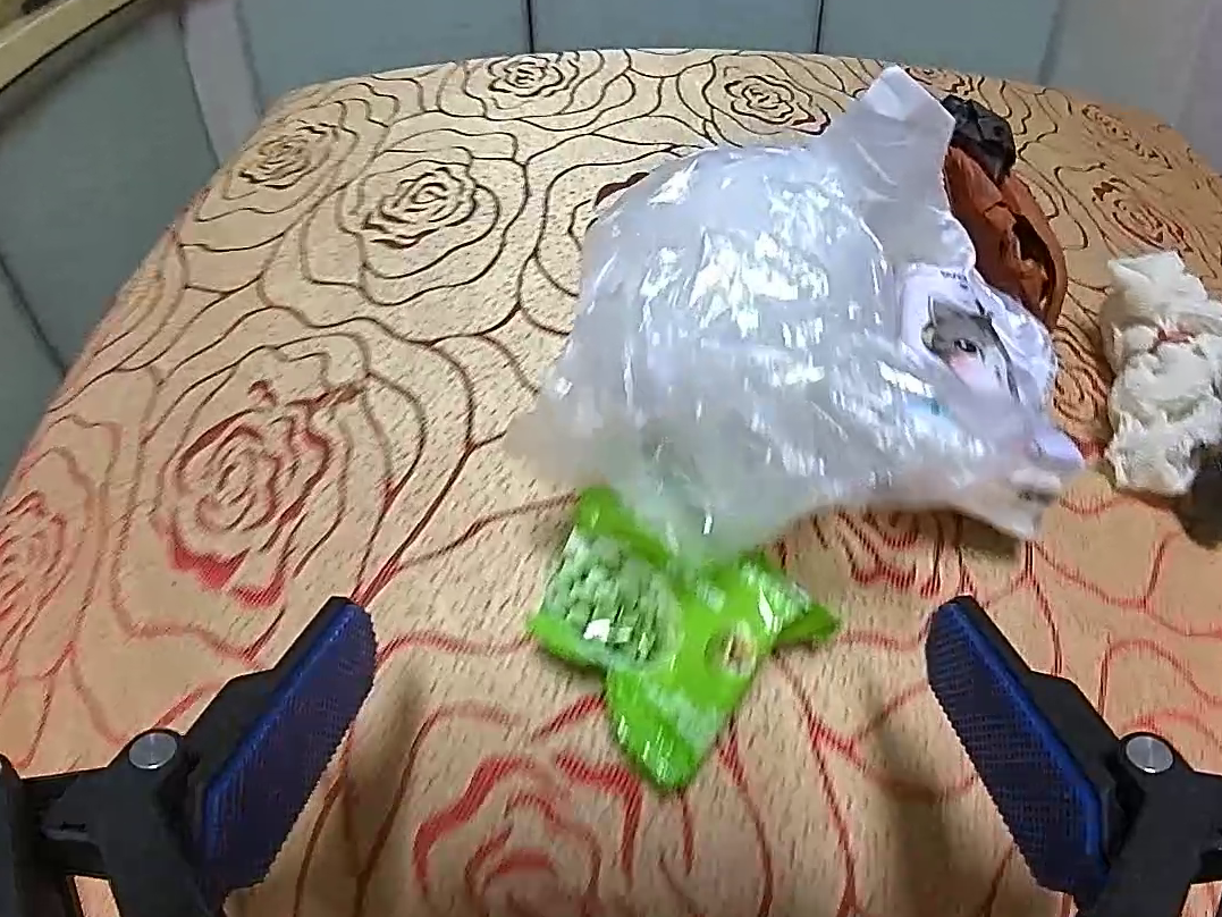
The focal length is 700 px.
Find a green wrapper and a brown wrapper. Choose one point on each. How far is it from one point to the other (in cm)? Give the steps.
Green wrapper: at (671, 661), depth ≈ 12.8 cm
Brown wrapper: at (1011, 207), depth ≈ 20.0 cm
Offset in the image plane ≈ 16.3 cm
Depth offset = 20.0 − 12.8 = 7.2 cm
Distance = √(offset in the image plane² + depth offset²) = √(16.3² + 7.2²) = 17.8 cm
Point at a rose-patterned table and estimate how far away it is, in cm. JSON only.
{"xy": [308, 343], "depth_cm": 21.5}
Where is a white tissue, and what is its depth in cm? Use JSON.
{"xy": [1170, 366], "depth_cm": 17.1}
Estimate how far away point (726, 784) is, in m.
0.126
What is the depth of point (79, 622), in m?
0.140
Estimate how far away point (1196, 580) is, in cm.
15.1
